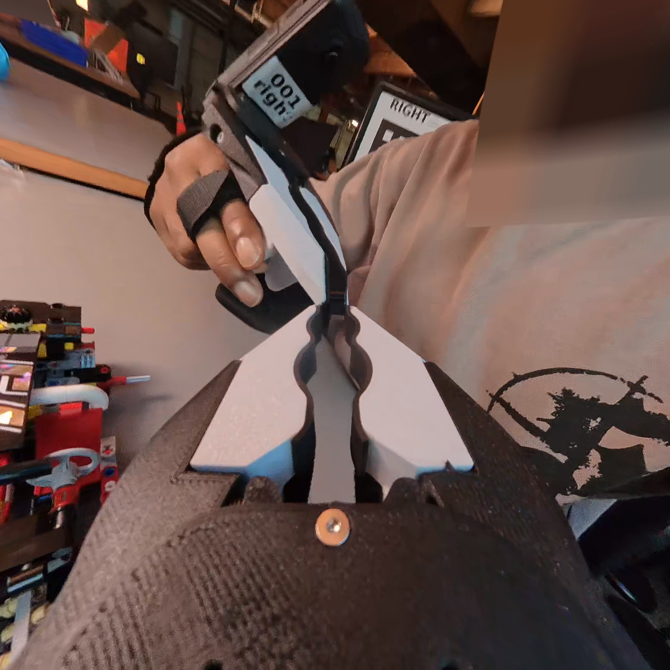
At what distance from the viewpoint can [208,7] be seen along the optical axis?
411.5cm

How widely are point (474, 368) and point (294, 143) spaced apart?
1.30 meters

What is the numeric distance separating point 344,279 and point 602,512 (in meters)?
0.44

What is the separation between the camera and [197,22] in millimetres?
4265

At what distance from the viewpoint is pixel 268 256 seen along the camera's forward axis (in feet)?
0.50

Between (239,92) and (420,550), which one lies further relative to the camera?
(239,92)

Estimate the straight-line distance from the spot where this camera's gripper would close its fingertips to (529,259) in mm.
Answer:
185

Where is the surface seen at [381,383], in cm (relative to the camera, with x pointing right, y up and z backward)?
(1.5, -1.5, -8.7)

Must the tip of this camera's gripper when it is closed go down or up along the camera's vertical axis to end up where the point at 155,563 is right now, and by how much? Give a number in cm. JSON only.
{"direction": "down", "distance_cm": 5.1}

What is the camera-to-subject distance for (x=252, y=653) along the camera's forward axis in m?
0.04

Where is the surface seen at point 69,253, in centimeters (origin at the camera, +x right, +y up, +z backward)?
(-30.3, 9.3, -32.2)

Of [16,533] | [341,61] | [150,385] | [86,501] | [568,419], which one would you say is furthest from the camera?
[150,385]

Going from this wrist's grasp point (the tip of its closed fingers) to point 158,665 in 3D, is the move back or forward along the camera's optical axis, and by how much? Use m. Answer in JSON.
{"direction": "back", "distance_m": 0.116}

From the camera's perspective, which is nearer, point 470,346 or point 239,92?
point 239,92

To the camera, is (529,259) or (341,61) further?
(529,259)

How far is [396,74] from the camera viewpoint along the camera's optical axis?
4.38 metres

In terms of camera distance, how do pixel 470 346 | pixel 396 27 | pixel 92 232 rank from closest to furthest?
pixel 470 346, pixel 92 232, pixel 396 27

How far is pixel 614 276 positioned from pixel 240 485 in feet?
0.88

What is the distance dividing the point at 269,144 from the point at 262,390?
162 millimetres

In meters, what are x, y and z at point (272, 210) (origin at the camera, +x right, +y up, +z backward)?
(-0.031, 0.062, -0.140)

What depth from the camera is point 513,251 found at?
23.9 centimetres

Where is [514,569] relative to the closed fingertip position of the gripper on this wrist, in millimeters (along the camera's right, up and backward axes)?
(29, -52, 107)

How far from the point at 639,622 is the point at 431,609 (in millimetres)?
1559

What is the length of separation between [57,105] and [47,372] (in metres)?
0.96

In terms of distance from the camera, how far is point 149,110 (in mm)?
3277

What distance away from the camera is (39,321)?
0.18 meters

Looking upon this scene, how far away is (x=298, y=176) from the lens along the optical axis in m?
0.20
